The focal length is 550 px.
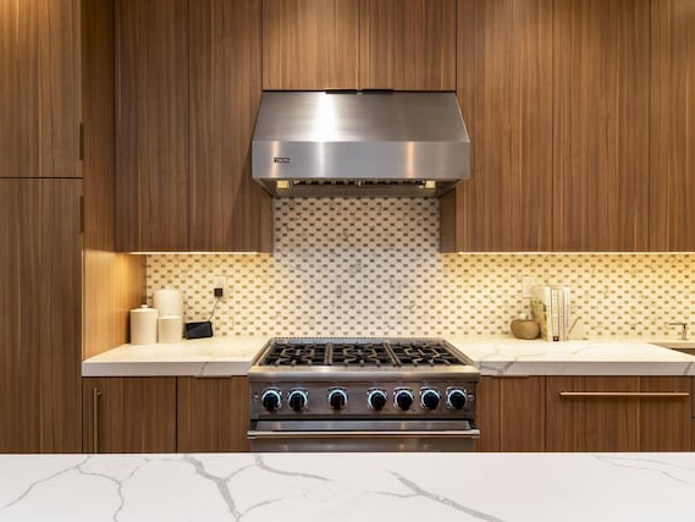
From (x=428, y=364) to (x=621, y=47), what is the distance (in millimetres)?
1708

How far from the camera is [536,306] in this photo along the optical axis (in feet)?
9.22

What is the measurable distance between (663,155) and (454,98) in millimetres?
996

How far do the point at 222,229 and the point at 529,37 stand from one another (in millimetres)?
1667

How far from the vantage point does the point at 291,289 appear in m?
2.90

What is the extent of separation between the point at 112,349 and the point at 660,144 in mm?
2668

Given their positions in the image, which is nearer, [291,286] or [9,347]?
[9,347]

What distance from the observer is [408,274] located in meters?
2.91

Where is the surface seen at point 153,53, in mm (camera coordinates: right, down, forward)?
(-885, -946, 2501)

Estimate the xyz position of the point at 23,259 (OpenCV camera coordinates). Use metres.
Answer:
(-1.29, 0.00, 2.19)

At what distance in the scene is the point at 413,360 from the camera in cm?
233

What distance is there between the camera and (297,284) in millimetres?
2904

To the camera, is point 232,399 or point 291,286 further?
point 291,286

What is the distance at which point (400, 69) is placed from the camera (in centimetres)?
254

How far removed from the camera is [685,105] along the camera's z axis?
2.52 m

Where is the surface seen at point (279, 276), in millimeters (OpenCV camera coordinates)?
(-361, 84, 2900)

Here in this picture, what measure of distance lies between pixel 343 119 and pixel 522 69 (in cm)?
87

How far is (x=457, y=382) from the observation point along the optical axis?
7.04 feet

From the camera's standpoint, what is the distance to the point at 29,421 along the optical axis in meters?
2.18

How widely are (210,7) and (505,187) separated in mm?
1580

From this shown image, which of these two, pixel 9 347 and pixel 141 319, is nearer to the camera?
pixel 9 347
